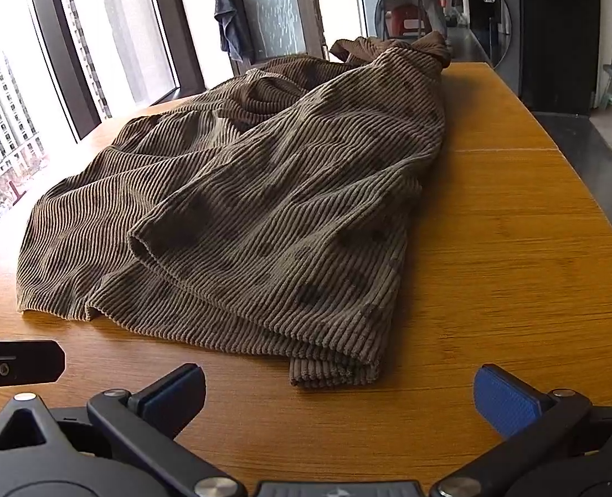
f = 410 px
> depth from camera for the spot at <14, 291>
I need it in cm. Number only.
27.2
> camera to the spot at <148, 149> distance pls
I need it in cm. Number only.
34.5
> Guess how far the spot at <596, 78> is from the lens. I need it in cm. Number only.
137.1
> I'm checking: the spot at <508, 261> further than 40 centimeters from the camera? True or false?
false
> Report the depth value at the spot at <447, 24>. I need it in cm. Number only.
139.5
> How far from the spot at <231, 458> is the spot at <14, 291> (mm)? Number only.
246
